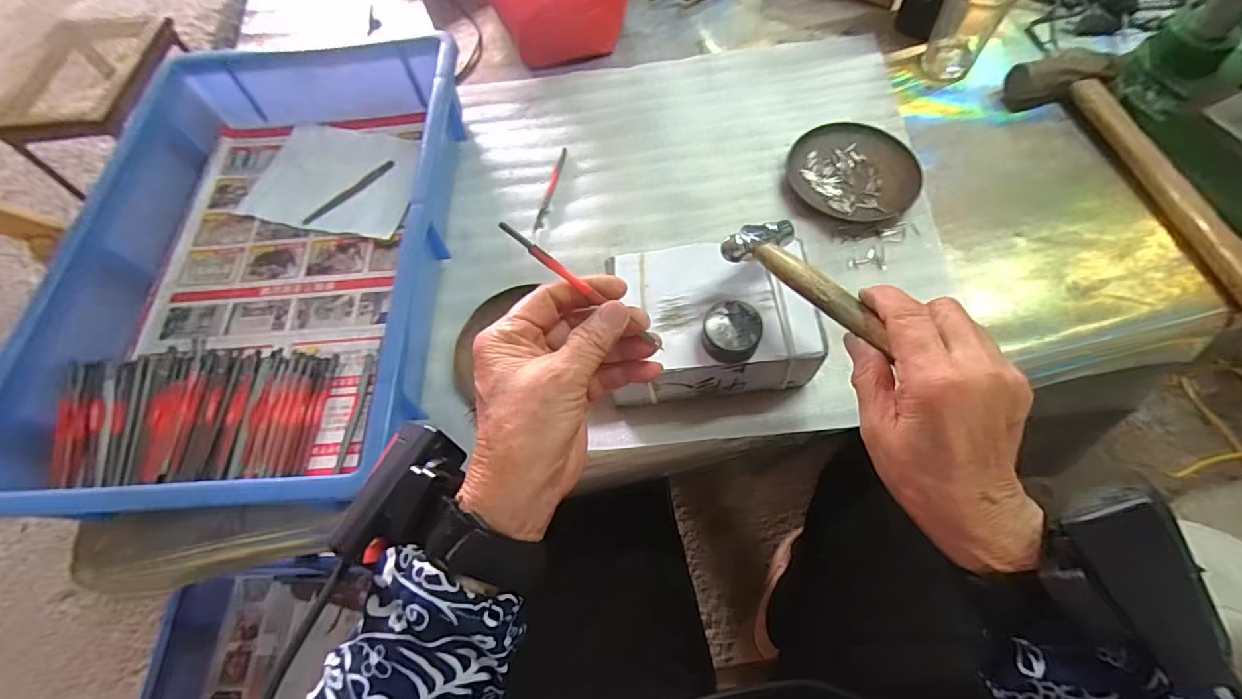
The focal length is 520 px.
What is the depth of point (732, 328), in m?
0.332
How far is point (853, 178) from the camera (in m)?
0.471
